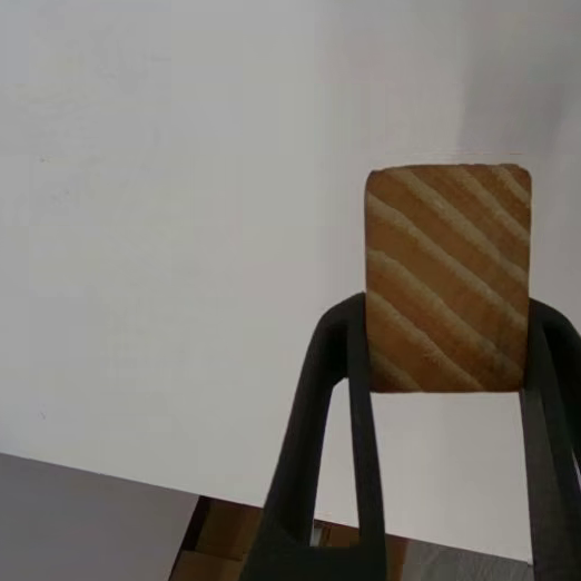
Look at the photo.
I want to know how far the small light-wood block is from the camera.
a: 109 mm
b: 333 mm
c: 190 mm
a

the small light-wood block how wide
25 mm

